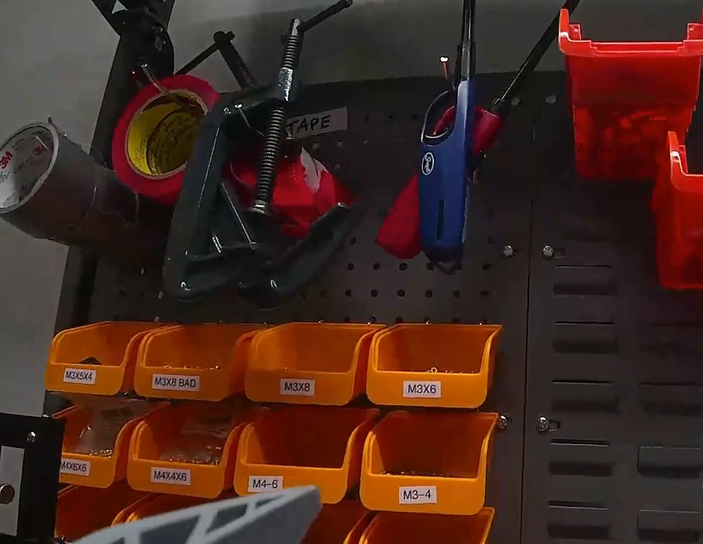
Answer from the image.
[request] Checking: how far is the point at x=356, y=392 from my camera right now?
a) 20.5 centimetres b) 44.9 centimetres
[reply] b)
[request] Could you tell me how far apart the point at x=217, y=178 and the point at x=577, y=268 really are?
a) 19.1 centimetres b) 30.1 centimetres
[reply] b)
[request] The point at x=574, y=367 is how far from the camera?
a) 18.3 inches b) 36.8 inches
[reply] a)
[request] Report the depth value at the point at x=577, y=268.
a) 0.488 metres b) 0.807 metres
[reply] a)
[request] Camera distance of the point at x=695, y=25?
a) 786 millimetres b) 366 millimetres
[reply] b)
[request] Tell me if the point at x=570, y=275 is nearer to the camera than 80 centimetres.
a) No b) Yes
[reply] b)
